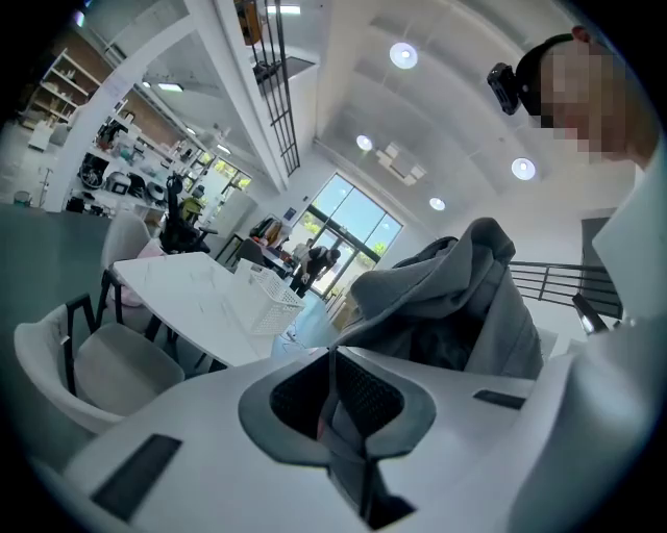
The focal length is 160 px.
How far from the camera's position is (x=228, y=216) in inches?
189.76

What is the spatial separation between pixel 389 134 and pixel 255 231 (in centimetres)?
539.1

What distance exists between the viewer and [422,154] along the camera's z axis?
3.957 meters

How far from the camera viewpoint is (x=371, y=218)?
5976 mm

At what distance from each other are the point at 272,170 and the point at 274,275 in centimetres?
434.6

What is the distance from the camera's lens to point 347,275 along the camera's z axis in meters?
5.968

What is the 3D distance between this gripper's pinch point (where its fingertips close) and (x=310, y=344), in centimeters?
281.9

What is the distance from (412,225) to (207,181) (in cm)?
858.7

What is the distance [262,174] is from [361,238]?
177.23 inches

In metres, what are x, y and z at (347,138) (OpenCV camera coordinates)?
(0.524, -4.711, 4.816)

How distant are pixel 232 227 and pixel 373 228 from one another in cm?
519.2

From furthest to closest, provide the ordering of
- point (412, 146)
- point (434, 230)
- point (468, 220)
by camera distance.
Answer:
point (434, 230)
point (468, 220)
point (412, 146)

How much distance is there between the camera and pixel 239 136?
308.2cm

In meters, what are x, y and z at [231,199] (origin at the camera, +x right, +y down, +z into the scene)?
(-3.598, -2.437, 4.802)

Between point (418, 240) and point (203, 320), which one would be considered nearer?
point (203, 320)

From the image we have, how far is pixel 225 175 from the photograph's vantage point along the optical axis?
5.080 metres

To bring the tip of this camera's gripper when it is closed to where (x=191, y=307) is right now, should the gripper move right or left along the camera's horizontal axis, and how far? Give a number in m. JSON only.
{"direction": "left", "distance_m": 0.564}

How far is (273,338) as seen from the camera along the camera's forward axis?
71.0cm

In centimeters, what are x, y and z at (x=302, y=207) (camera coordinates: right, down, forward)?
(-109.1, -215.9, 540.8)

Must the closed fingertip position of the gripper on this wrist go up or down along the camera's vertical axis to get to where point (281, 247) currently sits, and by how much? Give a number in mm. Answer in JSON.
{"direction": "up", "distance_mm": 754}

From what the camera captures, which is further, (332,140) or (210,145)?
(332,140)

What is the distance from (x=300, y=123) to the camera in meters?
3.571

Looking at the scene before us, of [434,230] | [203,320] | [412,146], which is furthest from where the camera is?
[434,230]

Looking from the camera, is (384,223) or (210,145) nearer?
(210,145)

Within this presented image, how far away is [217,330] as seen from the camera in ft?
1.643

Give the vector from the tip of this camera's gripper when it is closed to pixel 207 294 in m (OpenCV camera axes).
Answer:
(-0.609, 0.074, 0.528)

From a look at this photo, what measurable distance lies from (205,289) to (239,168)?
261.38 inches
